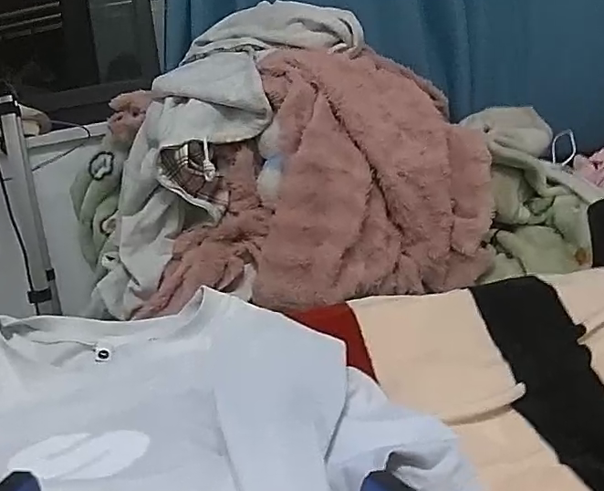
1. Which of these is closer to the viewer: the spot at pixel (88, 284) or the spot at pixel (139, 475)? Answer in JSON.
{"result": "spot at pixel (139, 475)"}
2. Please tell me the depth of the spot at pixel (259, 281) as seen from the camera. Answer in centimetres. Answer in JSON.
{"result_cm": 115}
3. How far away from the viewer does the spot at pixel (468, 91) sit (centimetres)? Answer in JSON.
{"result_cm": 177}
